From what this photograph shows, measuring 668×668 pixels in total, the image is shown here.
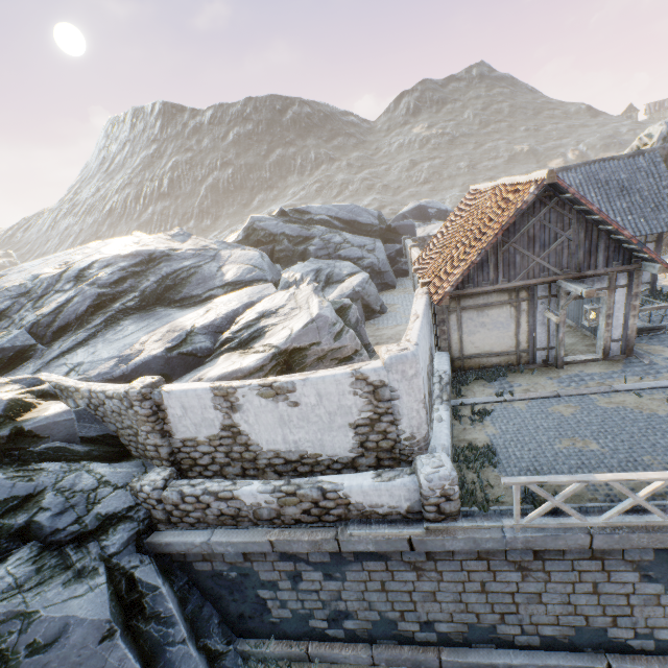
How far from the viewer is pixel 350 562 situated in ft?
23.2

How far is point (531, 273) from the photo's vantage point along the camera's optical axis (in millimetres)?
9969

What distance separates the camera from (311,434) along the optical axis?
295 inches

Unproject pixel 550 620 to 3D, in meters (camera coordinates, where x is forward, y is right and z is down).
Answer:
(6.59, 4.27, 5.65)

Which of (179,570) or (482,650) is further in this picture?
(179,570)

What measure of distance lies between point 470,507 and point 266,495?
4161 millimetres

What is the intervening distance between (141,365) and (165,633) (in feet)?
24.5

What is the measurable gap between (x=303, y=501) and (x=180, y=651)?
391 centimetres

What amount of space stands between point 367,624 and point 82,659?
17.7 feet

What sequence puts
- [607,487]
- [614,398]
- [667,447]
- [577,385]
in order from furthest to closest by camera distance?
[577,385], [614,398], [667,447], [607,487]

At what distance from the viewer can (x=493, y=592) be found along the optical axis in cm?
668

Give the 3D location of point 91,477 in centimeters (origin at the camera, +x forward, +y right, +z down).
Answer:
(786, -571, 338)

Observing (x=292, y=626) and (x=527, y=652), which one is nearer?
(x=527, y=652)

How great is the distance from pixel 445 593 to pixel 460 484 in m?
2.15

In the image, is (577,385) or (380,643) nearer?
(380,643)

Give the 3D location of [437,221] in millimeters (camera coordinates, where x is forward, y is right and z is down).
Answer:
(34312, 10669, -11527)

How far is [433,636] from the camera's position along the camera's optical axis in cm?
710

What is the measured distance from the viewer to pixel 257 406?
7418 mm

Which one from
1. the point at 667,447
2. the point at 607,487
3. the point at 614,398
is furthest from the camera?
the point at 614,398

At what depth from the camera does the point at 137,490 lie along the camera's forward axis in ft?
24.8

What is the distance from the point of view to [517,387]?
1037 centimetres

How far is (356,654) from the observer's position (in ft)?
23.8

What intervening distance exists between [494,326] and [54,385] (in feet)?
45.0
